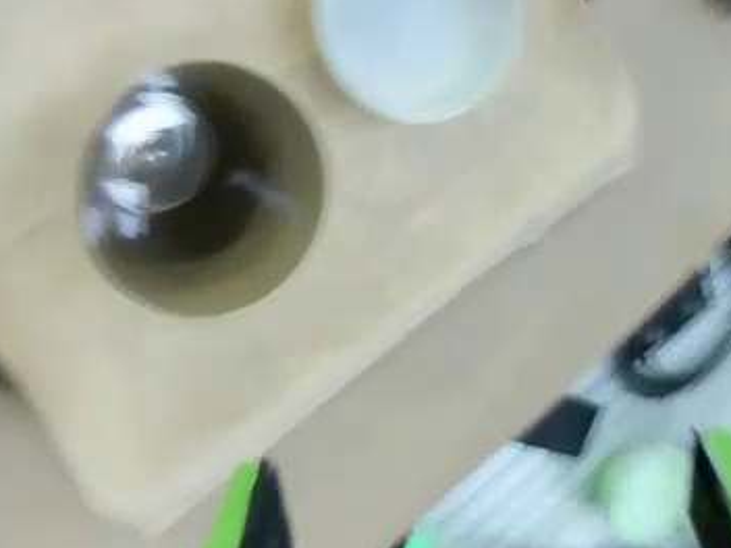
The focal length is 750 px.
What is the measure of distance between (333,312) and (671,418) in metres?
0.558

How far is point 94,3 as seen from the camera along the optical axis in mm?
340

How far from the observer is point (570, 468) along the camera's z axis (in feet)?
2.495

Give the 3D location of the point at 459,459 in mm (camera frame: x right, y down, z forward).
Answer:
(64, 130, 508)

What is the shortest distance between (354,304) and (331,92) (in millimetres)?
121

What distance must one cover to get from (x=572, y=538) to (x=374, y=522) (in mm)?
388

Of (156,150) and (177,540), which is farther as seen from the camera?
(177,540)

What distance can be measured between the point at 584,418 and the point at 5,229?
1.908ft

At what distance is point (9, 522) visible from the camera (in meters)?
0.381

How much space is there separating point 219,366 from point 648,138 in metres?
0.341

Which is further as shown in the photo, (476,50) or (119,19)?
(476,50)

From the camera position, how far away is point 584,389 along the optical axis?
748mm

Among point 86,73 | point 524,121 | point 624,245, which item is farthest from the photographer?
point 624,245

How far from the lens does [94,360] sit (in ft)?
1.237

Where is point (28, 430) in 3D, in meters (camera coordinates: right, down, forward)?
(-0.185, 0.086, 0.377)

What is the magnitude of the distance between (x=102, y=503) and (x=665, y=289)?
0.432 m

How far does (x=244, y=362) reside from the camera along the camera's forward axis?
413 mm

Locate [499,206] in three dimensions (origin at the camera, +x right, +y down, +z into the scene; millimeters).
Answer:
(82, -41, 453)

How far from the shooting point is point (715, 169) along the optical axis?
0.550 m

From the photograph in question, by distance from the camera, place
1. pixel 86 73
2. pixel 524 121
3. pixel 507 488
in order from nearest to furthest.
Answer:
pixel 86 73
pixel 524 121
pixel 507 488

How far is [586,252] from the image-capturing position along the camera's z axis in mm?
512

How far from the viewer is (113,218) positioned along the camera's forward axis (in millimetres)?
346

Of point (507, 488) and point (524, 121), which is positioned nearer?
point (524, 121)
